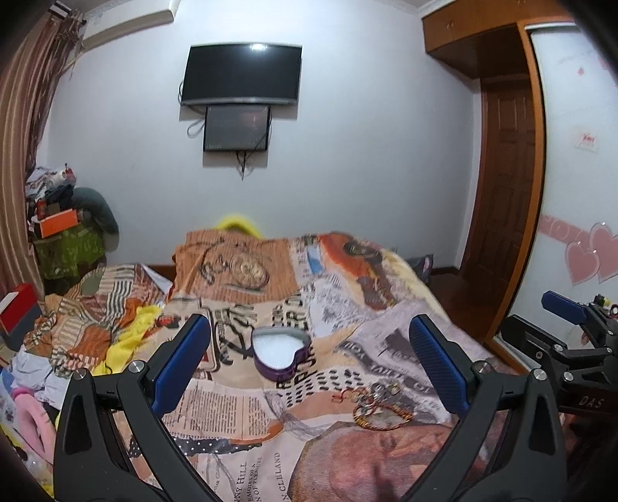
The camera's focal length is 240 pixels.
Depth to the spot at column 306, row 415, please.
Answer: ~0.23 m
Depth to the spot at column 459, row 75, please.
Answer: ~1.45 m
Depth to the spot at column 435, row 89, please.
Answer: ~1.47 m
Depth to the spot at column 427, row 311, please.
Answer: ~0.51 m
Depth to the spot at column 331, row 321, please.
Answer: ~0.46 m
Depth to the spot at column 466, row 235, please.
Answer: ~1.98 m
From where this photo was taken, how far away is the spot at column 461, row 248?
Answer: ~2.05 m
